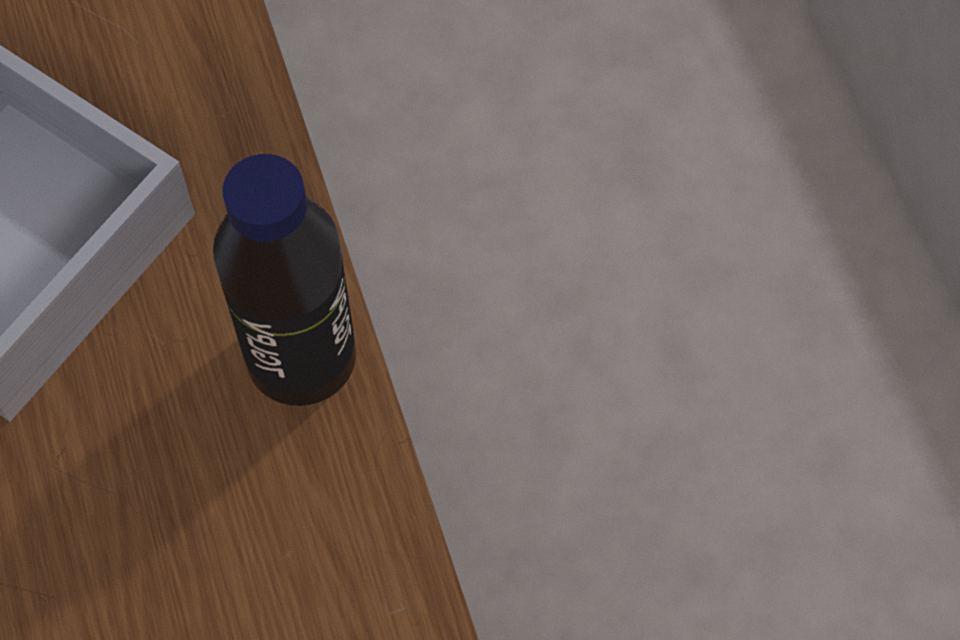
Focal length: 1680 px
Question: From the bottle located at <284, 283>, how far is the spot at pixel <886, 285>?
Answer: 1213 mm

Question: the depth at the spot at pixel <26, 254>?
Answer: 772 mm

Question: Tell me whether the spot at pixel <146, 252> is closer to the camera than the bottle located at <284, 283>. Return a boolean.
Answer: false

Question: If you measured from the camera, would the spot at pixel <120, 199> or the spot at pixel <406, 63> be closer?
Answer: the spot at pixel <120, 199>

